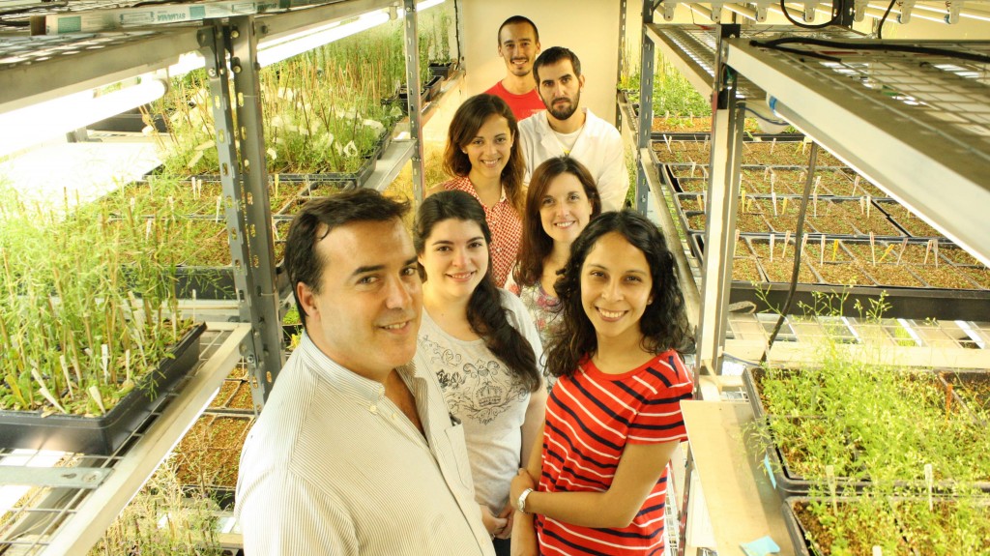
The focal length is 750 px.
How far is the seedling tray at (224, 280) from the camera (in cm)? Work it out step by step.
Edges: (174, 283), (289, 281)
Real size ~ 29.3 cm
Size in pixels = sqrt((289 - 174)**2 + (283 - 281)**2) = 115 px
Depth = focal length * real size / size in pixels = 750 * 29.3 / 115 = 191.1 cm
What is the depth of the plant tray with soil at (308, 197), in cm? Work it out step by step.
Edges: (274, 215), (349, 180)
Real size ~ 30.3 cm
Size in pixels = sqrt((349 - 274)**2 + (215 - 180)**2) = 83 px
Depth = focal length * real size / size in pixels = 750 * 30.3 / 83 = 273.8 cm
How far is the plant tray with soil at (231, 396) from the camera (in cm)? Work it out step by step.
Edges: (208, 409), (255, 409)
Real size ~ 16.3 cm
Size in pixels = 255 - 208 = 47 px
Depth = focal length * real size / size in pixels = 750 * 16.3 / 47 = 260.1 cm
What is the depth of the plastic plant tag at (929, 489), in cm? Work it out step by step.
Edges: (927, 463), (932, 509)
Real size ~ 7.0 cm
Size in pixels = sqrt((932 - 927)**2 + (509 - 463)**2) = 46 px
Depth = focal length * real size / size in pixels = 750 * 7.0 / 46 = 114.1 cm
